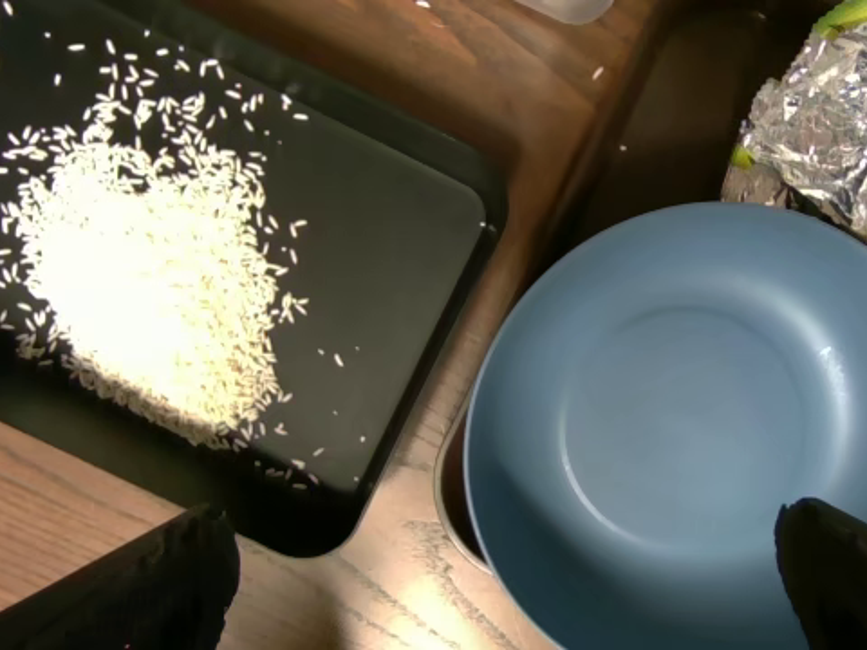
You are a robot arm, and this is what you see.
With the gripper as reference, the blue plate seen at (721,380) sits to the right.
Your fingertips get to the black tray seen at (396,190) if you move the hand 5 centimetres left, 1 centimetre up and 20 centimetres forward.
Looking through the camera, the blue plate seen at (721,380) is about 28 centimetres away.
